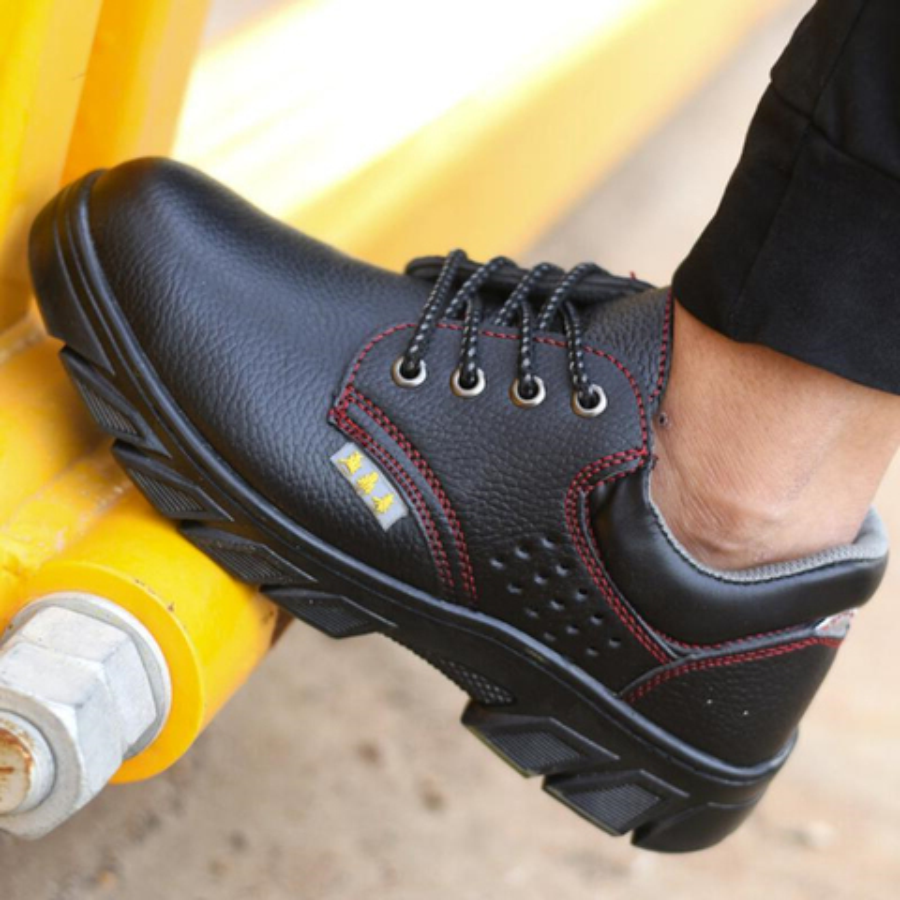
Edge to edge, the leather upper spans 4.5 inches.
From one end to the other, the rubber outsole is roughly 11.2 inches.
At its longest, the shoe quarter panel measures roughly 5.1 inches.
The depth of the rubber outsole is 27.9 inches.
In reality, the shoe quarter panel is 3.0 inches wide.
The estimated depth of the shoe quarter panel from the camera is 27.4 inches.
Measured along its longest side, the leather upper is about 10.7 inches.
